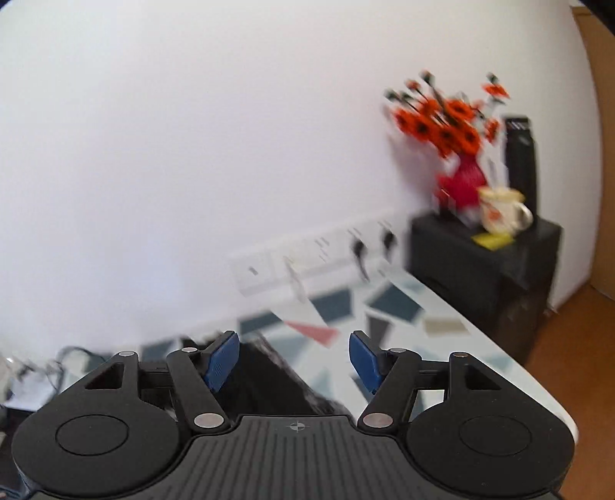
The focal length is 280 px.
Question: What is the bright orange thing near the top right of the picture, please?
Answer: It is a bunch of orange flowers.

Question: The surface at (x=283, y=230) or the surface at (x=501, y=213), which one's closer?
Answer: surface at (x=501, y=213)

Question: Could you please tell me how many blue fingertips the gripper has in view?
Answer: There are two blue fingertips in view.

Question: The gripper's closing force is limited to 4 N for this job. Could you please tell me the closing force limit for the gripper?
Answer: The gripper's closing force limit is 4 N.

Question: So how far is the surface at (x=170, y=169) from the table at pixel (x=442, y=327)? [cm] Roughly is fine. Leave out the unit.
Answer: 65

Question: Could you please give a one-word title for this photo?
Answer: Room

